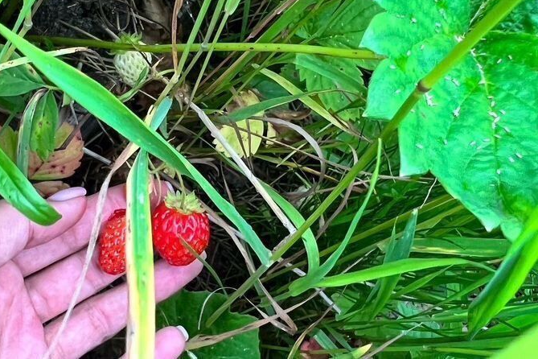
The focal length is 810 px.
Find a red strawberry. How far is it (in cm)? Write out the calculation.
Position in the image: (180, 228)
Edges: (178, 265), (182, 194)
Size in the image = sqrt((182 - 178)**2 + (265 - 194)**2) = 71 px
Actual size ~ 3.1 cm
Distance = focal length * actual size / size in the image = 810 * 3.1 / 71 = 35.4 cm
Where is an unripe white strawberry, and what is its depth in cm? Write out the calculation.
Position in the image: (131, 62)
Edges: (129, 35), (133, 86)
Size in the image = sqrt((133 - 129)**2 + (86 - 35)**2) = 51 px
Actual size ~ 2.3 cm
Distance = focal length * actual size / size in the image = 810 * 2.3 / 51 = 36.5 cm
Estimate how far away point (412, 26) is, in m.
0.262
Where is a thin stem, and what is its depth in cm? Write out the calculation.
Position in the image: (214, 47)
Edges: (28, 38), (380, 57)
Size in the image = sqrt((380 - 28)**2 + (57 - 38)**2) = 353 px
Actual size ~ 13.4 cm
Distance = focal length * actual size / size in the image = 810 * 13.4 / 353 = 30.7 cm
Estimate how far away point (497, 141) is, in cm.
25.8
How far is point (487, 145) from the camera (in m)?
0.258
